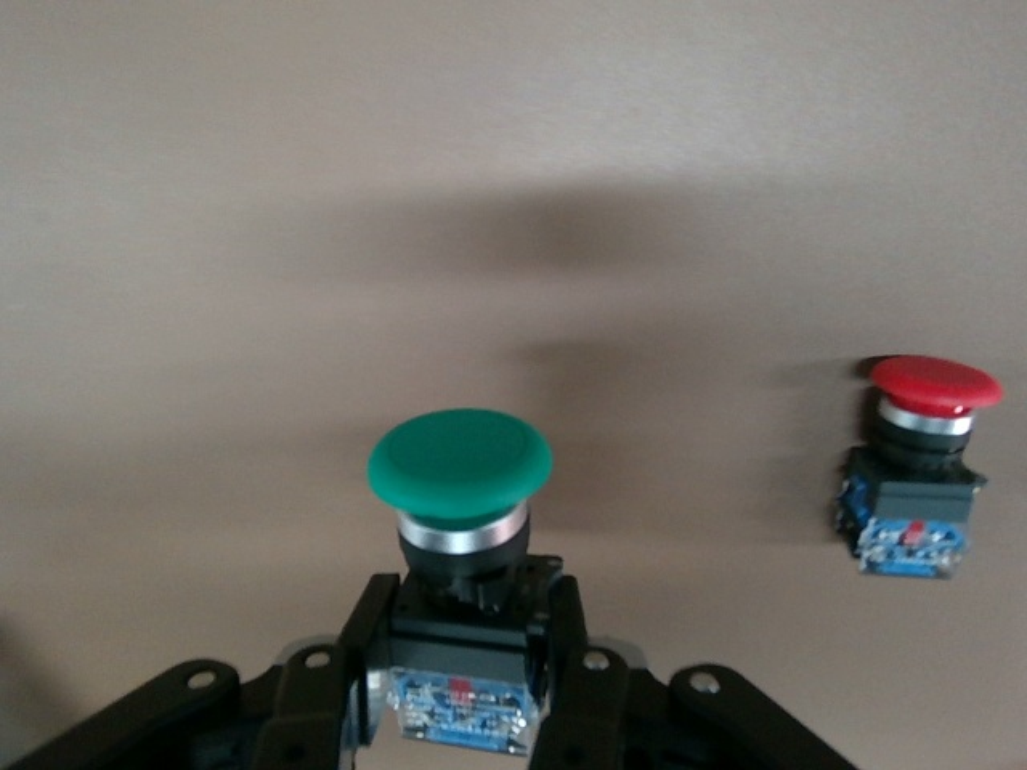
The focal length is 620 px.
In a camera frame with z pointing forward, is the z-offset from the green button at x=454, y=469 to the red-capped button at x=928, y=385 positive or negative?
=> Positive.
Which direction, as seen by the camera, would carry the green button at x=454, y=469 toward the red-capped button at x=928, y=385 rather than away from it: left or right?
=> Right.
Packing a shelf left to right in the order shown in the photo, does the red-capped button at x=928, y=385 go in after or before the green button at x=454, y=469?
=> After.
